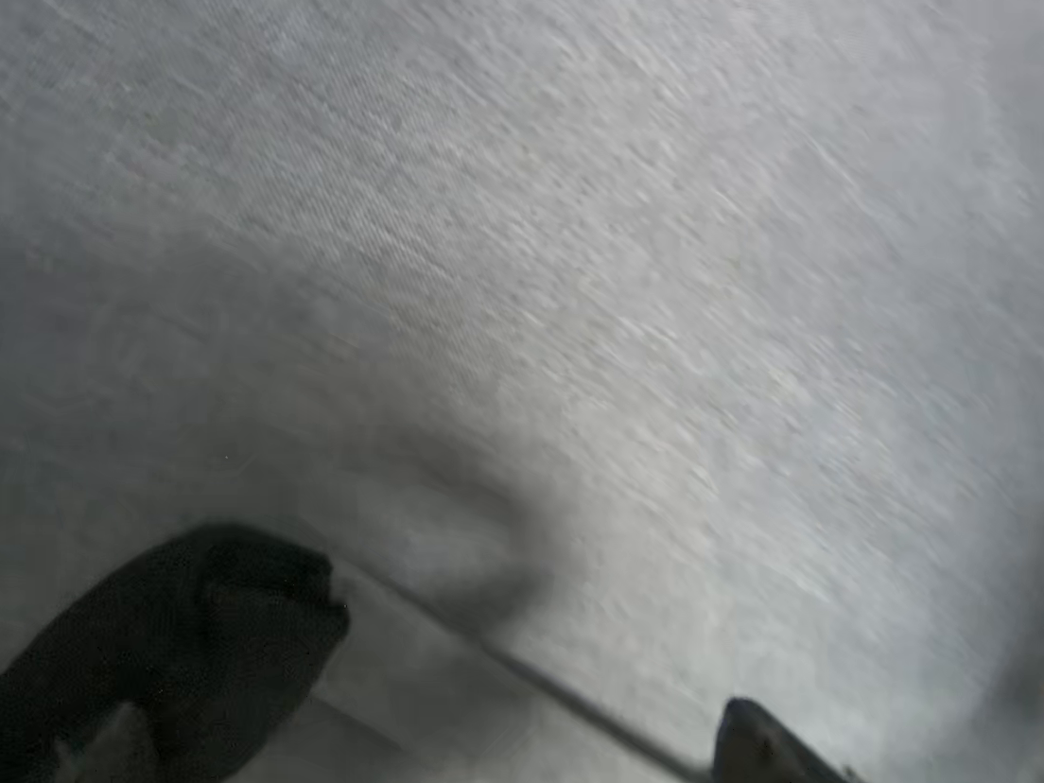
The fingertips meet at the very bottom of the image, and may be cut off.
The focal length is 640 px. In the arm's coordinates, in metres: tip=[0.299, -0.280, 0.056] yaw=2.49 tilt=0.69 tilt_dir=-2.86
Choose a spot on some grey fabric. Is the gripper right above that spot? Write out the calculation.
Grey fabric: at (118, 280)
Spot straight below the gripper: (348, 665)
Error right in the picture ≈ -0.046 m
Error up in the picture ≈ 0.072 m
Picture right, in the arm's axes = (cos(yaw), sin(yaw)) = (cos(2.49), sin(2.49)) = (-0.795, 0.606)
Picture up, in the arm's axes = (-sin(yaw), cos(yaw)) = (-0.606, -0.795)
Move = error right × picture right + error up × picture up = -0.046 × (-0.795, 0.606) + 0.072 × (-0.606, -0.795) = (-0.007, -0.085) m
New position = tip + move = (0.299, -0.280) + (-0.007, -0.085) = (0.292, -0.365) m
Distance to move = √((-0.007)² + (-0.085)²) = 0.085 m
Lined up (within 0.02 m)? 0.085 ≥ 0.02, so no
